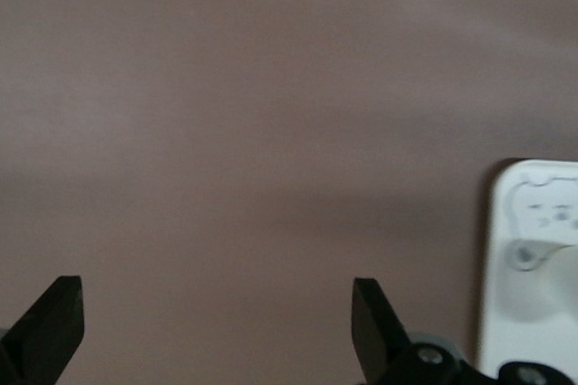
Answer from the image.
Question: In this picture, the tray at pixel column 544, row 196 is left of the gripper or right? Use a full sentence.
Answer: Measured against the claw, the tray at pixel column 544, row 196 lies right.

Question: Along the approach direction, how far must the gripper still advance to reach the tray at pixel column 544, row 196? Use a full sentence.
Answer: Along the gripper's pointing direction, the tray at pixel column 544, row 196 lies ahead of the fingertips by 246 millimetres.

